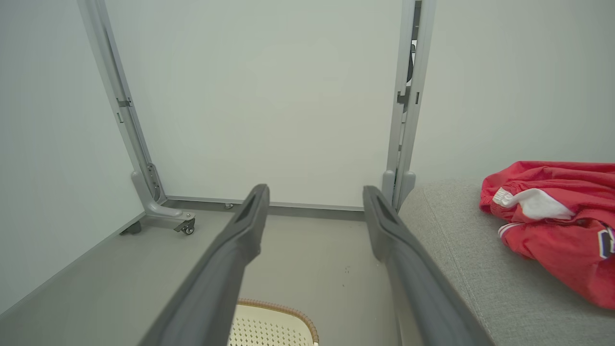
Point [76, 129] — depth? No need to be exact. Answer in a sentence.

Relative to the camera, point [76, 129] sits at a depth of 68 centimetres.

How far is point [63, 136] from where the picture was taken? No need to be exact. Answer in a sentence.

Measured from the camera, point [63, 136] is 65 centimetres away.

For point [543, 241] and point [222, 265], whose distance to the camera is larger? Answer in a sentence.

Comparing point [543, 241] with point [222, 265], the object at greater depth is point [543, 241].

How far does the camera sit from point [505, 313]? No need to be exact. Answer in a sentence.

From the look of it, point [505, 313] is 25 centimetres from the camera.

At what distance from the camera does point [477, 210] appear? No need to be exact. Answer in a sentence.

Relative to the camera, point [477, 210] sits at a depth of 40 centimetres.

